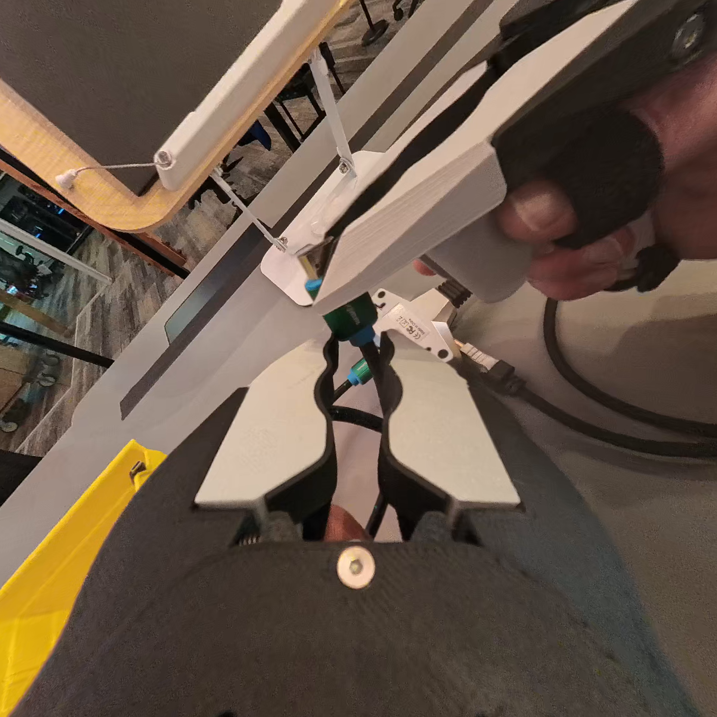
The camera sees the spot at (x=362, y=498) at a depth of 9.1 inches.
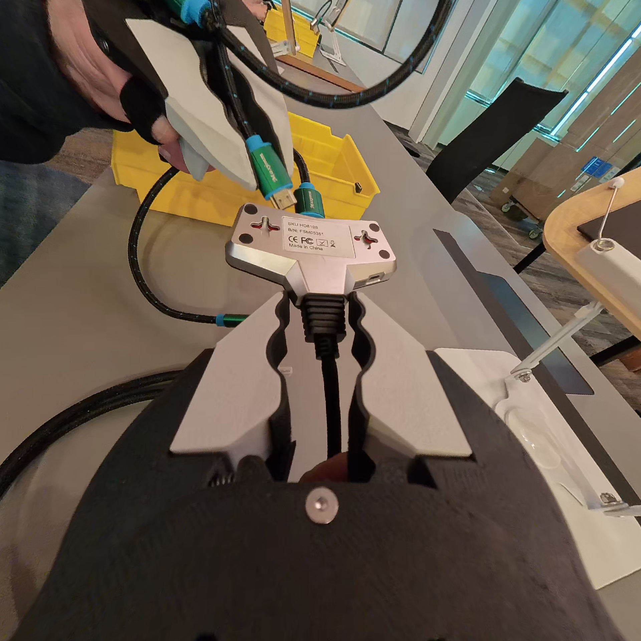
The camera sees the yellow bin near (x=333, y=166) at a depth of 19.4 inches.
